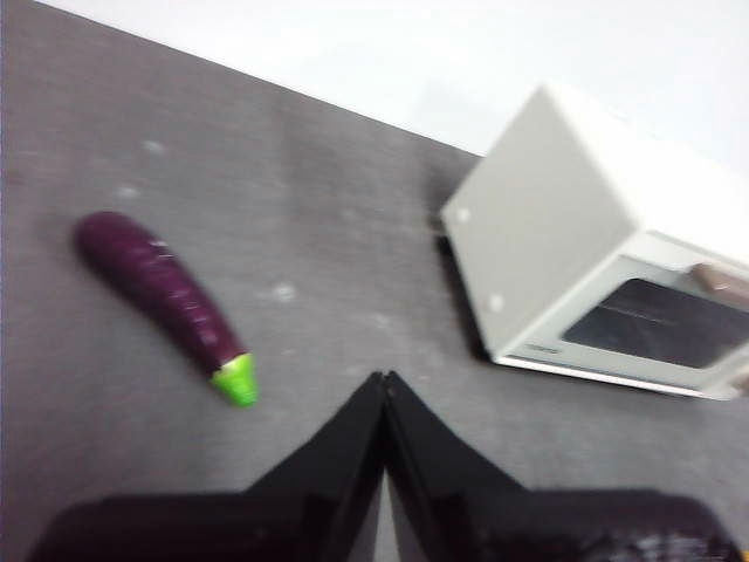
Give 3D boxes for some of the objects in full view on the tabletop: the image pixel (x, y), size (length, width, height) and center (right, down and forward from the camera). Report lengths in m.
purple eggplant: [137, 264]; [0.164, 0.030, 0.040]; [-0.136, 0.017, 0.361] m

